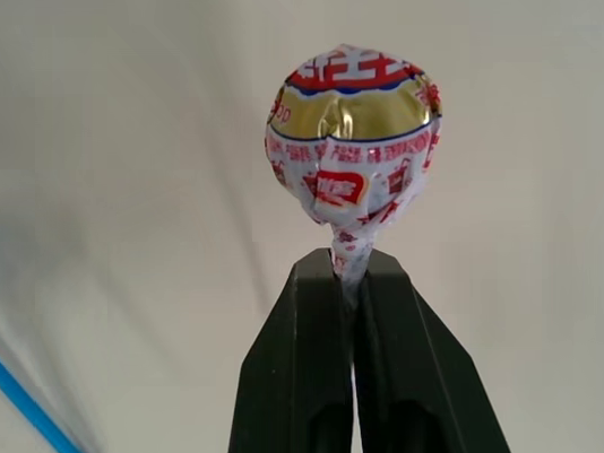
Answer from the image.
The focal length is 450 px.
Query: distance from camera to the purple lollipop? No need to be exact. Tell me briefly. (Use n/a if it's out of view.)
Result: n/a
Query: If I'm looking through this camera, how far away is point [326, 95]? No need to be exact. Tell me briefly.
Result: The camera is 7 cm from point [326, 95].
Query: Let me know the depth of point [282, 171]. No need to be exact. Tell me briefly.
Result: 8 cm or so.
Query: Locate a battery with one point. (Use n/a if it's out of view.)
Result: n/a
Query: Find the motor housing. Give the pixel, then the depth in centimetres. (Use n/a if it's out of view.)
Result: n/a
